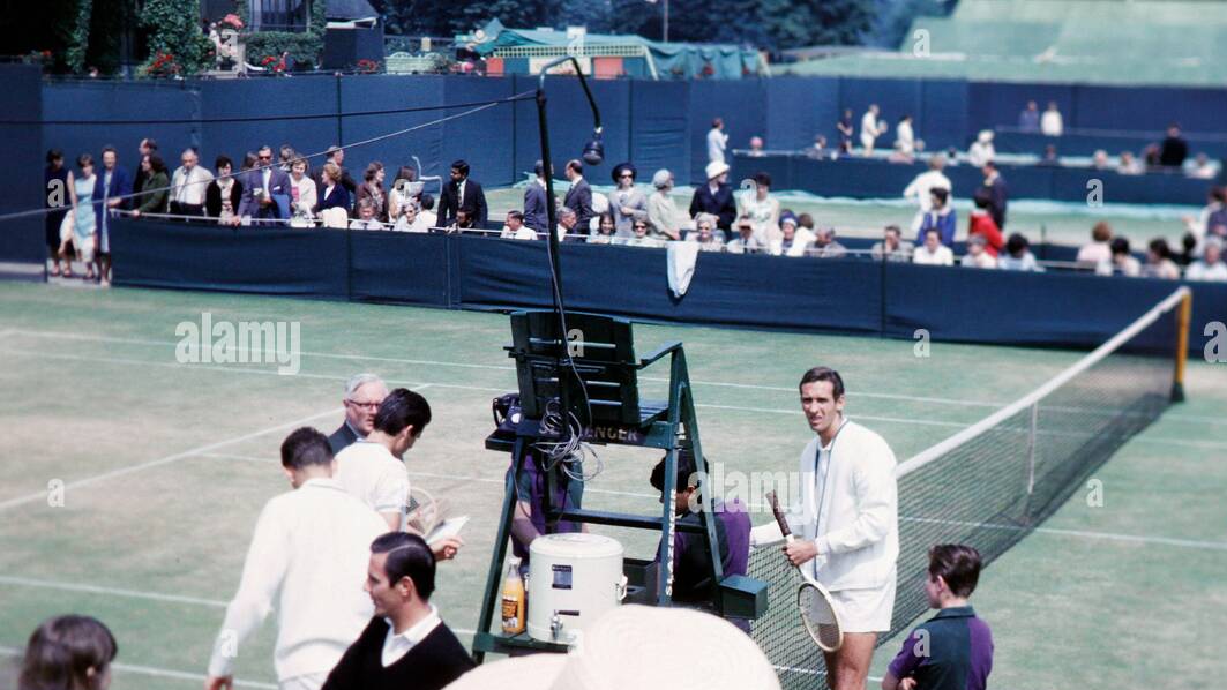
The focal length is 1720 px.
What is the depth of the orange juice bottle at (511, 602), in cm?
762.5
